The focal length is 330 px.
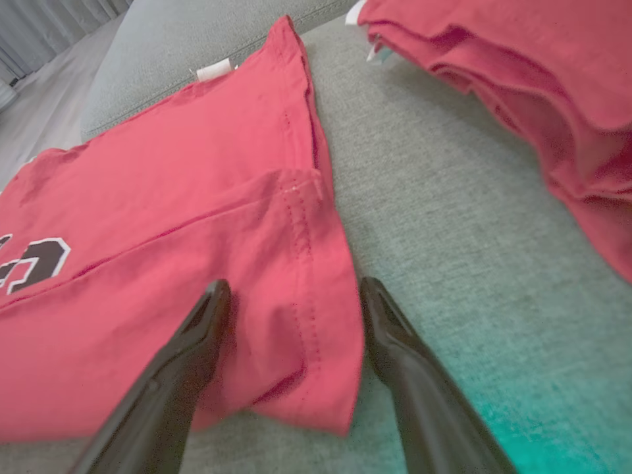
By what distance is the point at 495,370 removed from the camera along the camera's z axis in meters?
0.080

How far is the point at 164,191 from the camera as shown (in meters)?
0.160

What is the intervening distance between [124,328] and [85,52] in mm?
3248

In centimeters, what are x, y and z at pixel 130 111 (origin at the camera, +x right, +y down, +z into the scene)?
(-24.0, -16.3, 41.1)

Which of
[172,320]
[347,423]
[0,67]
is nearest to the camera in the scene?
[347,423]

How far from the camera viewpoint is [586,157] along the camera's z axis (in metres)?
0.084

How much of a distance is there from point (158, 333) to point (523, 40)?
0.137m

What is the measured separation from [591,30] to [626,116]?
3.0 centimetres

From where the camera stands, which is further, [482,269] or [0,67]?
[0,67]

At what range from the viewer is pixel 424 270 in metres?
0.100

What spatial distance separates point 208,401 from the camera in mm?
88

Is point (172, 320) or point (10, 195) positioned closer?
point (172, 320)

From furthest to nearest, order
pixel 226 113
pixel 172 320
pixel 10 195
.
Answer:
1. pixel 10 195
2. pixel 226 113
3. pixel 172 320

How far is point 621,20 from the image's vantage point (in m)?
0.085

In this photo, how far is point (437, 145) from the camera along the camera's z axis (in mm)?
128

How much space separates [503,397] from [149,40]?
56.3 cm

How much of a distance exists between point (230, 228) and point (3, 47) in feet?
13.695

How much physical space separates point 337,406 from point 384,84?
14.5 centimetres

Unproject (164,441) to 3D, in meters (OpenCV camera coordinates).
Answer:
(-0.031, 0.042, 0.060)

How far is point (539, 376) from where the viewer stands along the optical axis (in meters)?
0.077

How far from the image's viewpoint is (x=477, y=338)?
0.280 feet

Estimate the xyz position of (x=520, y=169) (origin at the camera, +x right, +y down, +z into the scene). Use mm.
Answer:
(66, -22, 111)

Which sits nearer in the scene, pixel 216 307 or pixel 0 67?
pixel 216 307
